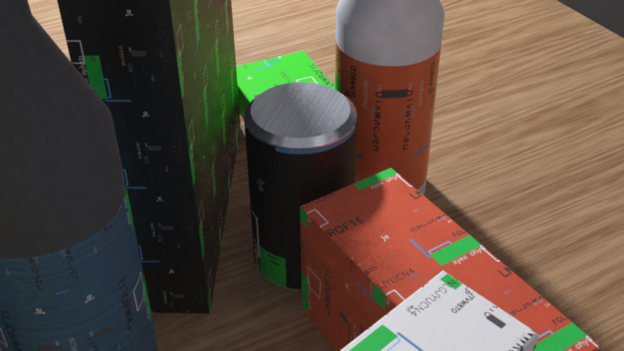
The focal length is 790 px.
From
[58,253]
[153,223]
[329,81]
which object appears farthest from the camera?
[329,81]

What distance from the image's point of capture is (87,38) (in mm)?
376

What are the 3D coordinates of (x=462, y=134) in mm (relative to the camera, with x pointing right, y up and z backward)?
(123, 33, -646)

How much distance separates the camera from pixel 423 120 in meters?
0.529

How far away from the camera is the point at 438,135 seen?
0.645m

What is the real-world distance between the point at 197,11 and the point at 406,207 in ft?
0.522

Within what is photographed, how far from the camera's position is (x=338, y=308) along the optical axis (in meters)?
0.448

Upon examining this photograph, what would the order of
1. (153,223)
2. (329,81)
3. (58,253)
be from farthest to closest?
(329,81), (153,223), (58,253)

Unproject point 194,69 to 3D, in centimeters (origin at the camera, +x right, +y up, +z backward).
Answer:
(-6.4, 5.8, -43.1)

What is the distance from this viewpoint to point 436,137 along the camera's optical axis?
2.110ft

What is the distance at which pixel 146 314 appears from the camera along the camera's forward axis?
0.400 metres

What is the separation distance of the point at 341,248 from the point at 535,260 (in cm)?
17.9

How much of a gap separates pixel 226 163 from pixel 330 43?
0.795 ft

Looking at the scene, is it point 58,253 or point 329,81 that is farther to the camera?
point 329,81

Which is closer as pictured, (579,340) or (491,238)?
(579,340)

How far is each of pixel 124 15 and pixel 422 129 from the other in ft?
0.774

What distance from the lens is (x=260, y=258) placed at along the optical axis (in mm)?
509

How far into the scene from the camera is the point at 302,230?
1.487 ft

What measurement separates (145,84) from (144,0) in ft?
0.151

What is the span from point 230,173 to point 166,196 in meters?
0.158

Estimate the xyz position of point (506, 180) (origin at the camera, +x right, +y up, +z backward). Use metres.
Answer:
(0.148, -0.004, -0.600)

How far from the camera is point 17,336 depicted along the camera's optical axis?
358 mm
